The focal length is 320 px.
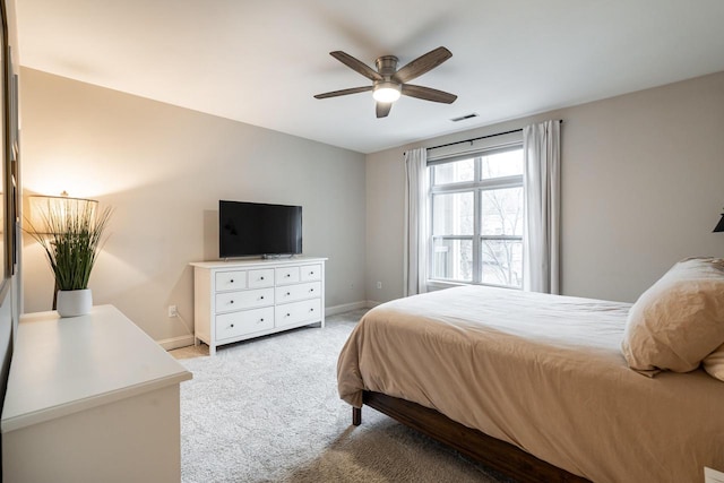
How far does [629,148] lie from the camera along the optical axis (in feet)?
10.4

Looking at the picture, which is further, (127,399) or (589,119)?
(589,119)

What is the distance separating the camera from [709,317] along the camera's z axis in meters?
1.11

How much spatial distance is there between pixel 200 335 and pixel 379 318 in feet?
7.94

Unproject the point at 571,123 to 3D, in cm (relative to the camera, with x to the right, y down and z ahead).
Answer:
(228, -128, 350)

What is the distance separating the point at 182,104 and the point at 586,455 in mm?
4195

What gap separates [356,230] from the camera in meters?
5.43

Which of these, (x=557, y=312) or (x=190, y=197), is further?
(x=190, y=197)

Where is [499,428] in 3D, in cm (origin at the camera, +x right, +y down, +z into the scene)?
(62, 85, 146)

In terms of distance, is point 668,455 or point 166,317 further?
point 166,317

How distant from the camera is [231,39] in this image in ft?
7.47

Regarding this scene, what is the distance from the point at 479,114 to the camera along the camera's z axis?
12.4 ft

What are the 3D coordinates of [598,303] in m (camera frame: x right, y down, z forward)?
(1.66, 0.44, 2.26)

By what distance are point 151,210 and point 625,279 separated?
15.9 ft

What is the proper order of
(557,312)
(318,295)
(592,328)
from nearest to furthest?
1. (592,328)
2. (557,312)
3. (318,295)

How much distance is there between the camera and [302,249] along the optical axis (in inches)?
182

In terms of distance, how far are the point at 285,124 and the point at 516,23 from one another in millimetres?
2769

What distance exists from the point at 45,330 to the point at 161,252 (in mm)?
2015

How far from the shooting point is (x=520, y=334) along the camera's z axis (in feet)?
5.20

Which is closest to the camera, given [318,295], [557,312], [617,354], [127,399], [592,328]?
[127,399]

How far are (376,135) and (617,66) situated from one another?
8.72 feet

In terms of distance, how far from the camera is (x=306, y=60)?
2553mm

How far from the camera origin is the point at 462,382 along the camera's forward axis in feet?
5.22
